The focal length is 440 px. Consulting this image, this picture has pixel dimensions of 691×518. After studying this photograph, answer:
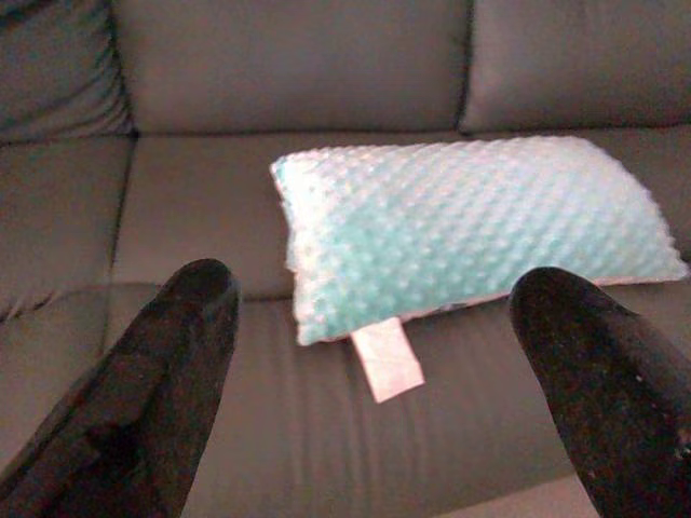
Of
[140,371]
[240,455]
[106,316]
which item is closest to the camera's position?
[140,371]

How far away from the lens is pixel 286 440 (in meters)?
0.360

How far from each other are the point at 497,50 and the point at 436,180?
38.1 cm

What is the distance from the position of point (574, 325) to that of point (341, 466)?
330 mm

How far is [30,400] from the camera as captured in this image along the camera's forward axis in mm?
354

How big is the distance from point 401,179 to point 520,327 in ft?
1.197

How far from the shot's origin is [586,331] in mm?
75

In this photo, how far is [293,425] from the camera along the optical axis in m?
0.366

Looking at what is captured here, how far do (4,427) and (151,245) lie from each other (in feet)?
0.711

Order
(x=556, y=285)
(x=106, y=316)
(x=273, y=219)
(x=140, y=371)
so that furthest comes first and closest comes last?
1. (x=273, y=219)
2. (x=106, y=316)
3. (x=556, y=285)
4. (x=140, y=371)

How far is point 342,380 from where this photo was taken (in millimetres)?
390

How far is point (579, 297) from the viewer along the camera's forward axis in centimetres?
8.3

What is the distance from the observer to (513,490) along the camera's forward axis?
433 mm

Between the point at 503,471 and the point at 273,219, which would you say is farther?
the point at 273,219

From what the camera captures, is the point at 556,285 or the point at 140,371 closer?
the point at 140,371

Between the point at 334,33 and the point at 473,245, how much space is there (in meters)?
0.393

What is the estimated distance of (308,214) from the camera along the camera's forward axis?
42.8 centimetres

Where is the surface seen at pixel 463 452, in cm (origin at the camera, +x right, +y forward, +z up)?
(10.2, 38.8, -17.0)

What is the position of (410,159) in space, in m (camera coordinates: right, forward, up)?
(0.067, 0.476, 0.111)

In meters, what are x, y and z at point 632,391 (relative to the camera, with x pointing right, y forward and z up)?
(0.041, 0.063, -0.019)

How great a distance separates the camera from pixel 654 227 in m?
0.470

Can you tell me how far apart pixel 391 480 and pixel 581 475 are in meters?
0.334

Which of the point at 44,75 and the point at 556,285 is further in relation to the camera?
the point at 44,75
